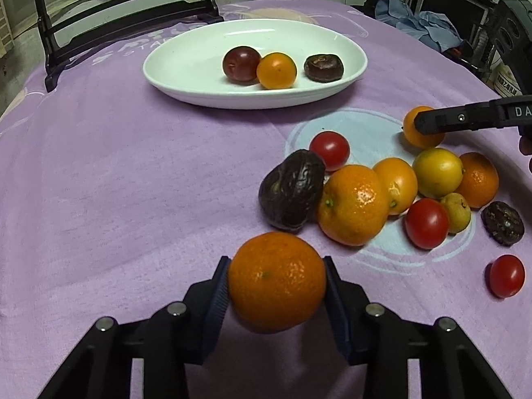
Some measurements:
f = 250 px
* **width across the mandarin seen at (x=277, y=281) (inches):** 1.7
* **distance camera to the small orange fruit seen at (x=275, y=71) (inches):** 7.9
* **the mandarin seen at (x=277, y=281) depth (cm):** 9.3
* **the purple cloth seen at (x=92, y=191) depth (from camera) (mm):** 149
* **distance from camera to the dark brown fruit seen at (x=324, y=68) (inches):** 9.0
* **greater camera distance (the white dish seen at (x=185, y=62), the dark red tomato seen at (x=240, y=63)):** white dish
